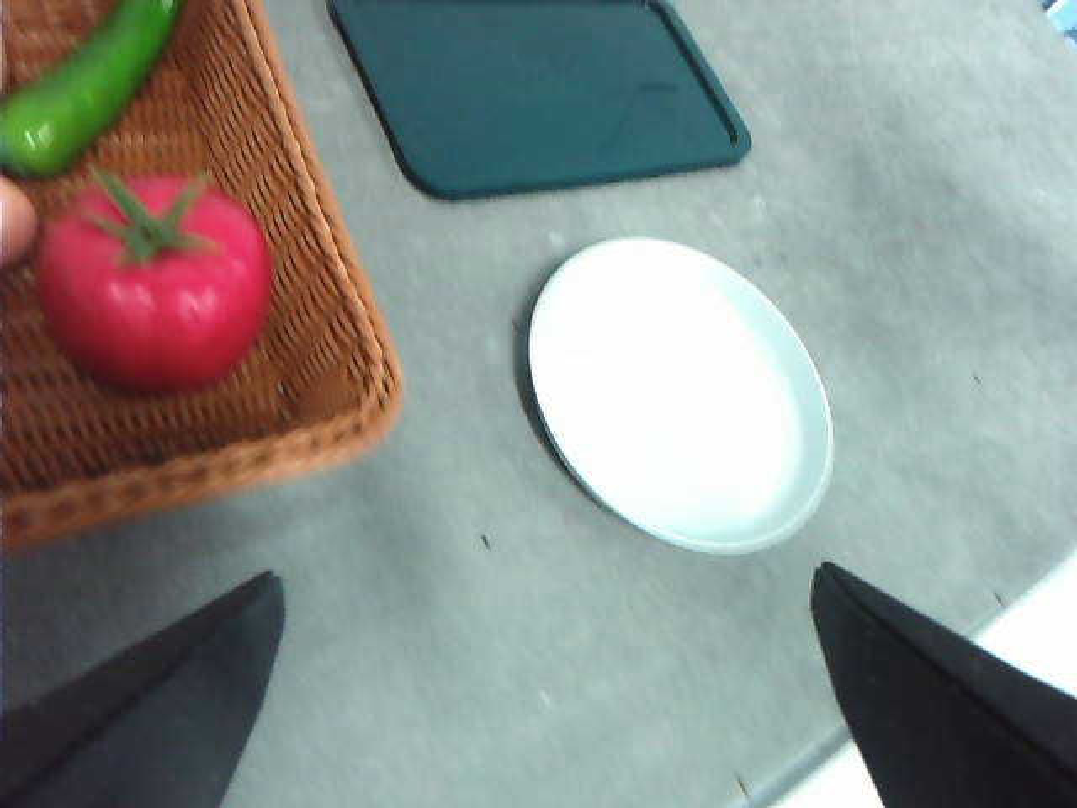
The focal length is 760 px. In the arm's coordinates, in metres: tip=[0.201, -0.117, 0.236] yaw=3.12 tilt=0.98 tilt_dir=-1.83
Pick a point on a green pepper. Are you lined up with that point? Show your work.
Green pepper: at (84, 85)
Where the gripper would land, going straight down: (372, 775)
Offset right in the image ≈ -0.164 m
Offset up in the image ≈ 0.256 m
Image right, in the arm's axes = (cos(yaw), sin(yaw)) = (cos(3.12), sin(3.12)) = (-1.000, 0.022)
Image up, in the arm's axes = (-sin(yaw), cos(yaw)) = (-0.022, -1.000)
Move = offset right · image right + offset up · image up = -0.164 · (-1.000, 0.022) + 0.256 · (-0.022, -1.000) = (0.158, -0.260) m
Goal = tip + move = (0.201, -0.117) + (0.158, -0.260) = (0.359, -0.377) m
Distance to move = √(0.158² + (-0.260)²) = 0.304 m
Lined up (within 0.02 m)? 0.304 ≥ 0.02, so no
